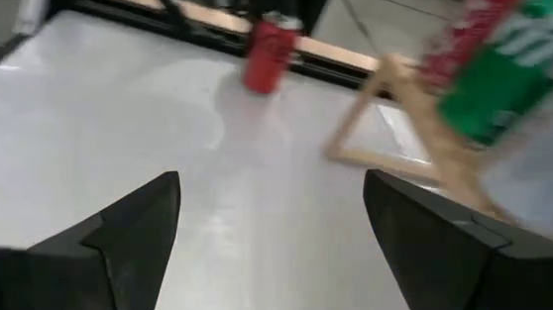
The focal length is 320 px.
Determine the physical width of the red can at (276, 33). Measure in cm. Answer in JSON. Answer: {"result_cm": 6.1}
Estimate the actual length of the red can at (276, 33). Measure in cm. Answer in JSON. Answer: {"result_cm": 12.0}
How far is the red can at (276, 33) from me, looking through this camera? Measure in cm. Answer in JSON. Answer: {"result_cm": 46.5}
